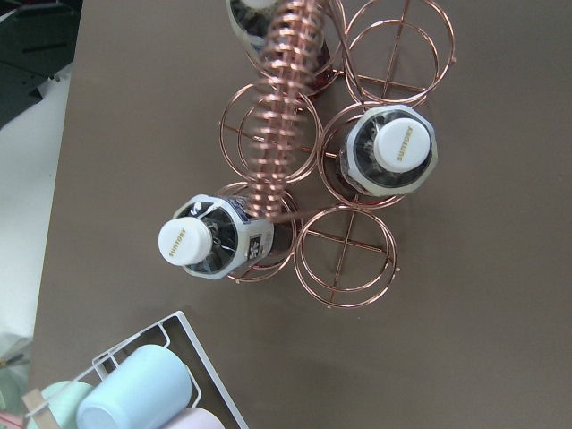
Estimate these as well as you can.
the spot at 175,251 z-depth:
11 inches
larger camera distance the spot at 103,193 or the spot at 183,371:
the spot at 103,193
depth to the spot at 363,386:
18 inches
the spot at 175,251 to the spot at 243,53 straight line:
10 inches
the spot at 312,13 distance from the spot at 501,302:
14 inches
